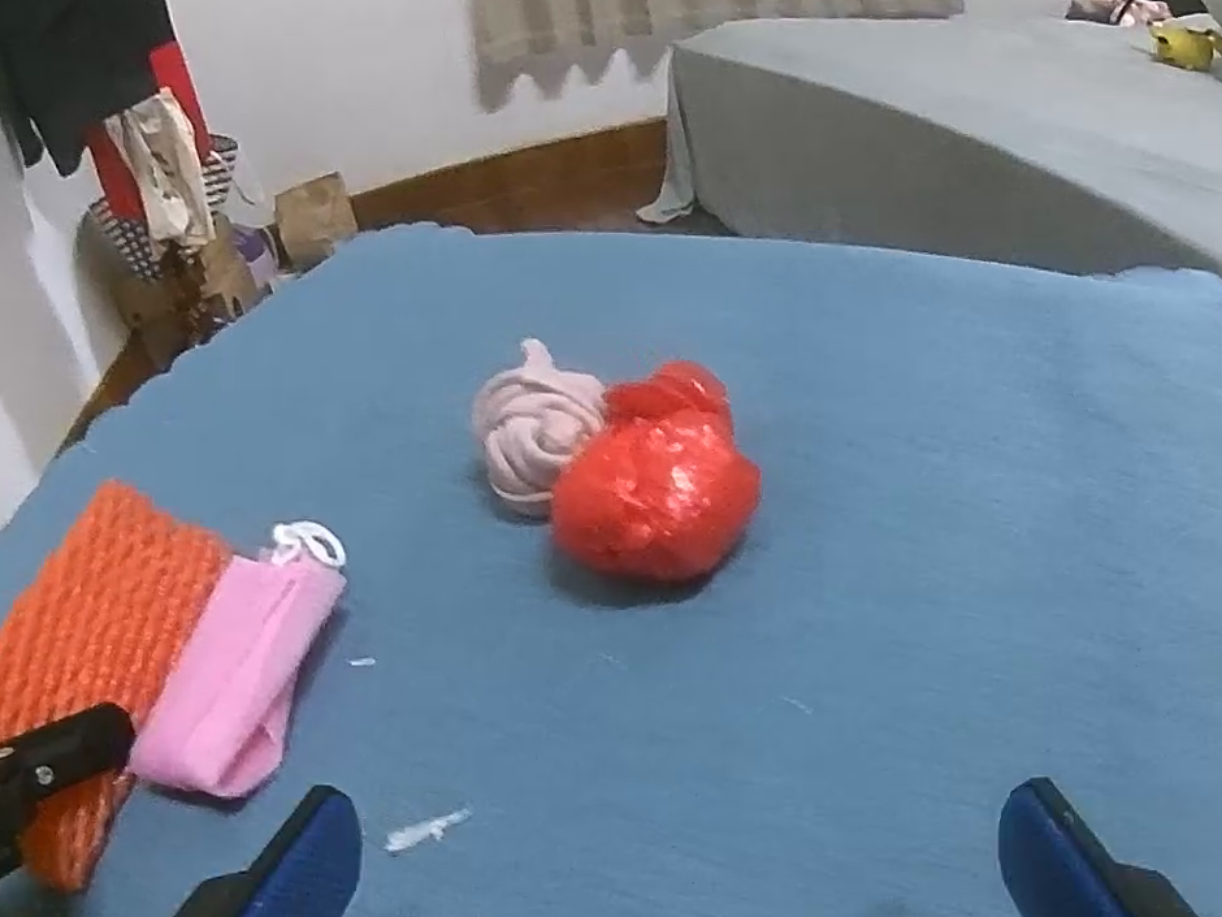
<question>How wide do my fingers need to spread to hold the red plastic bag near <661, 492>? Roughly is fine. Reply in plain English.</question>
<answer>The red plastic bag near <661, 492> has a width of 47 millimeters.</answer>
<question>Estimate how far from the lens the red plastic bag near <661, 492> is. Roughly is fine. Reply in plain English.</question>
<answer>The distance between the lens and the red plastic bag near <661, 492> is 204 millimeters.</answer>
